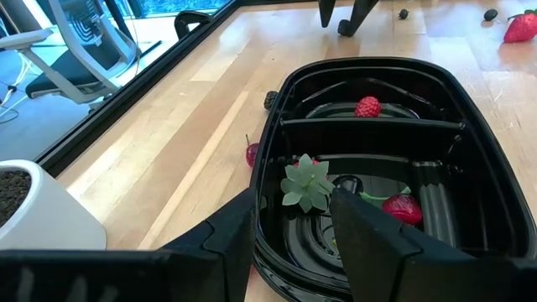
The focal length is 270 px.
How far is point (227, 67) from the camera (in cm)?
41.0
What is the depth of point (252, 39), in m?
0.48
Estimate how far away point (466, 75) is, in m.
0.31
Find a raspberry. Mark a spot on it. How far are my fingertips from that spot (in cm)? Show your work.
Where the fingertips would meet: at (296, 201), depth ≈ 11.0 cm
Raspberry: at (367, 106), depth ≈ 26.9 cm
Forward = object depth − fingertip depth = 26.9 − 11.0 = 15.9 cm
Right of the fingertips ≈ 8.5 cm
Down from the fingertips ≈ -6.6 cm
Distance = √(forward² + right² + down²) = √(15.9² + 8.5² + (-6.6)²) = 19.2 cm
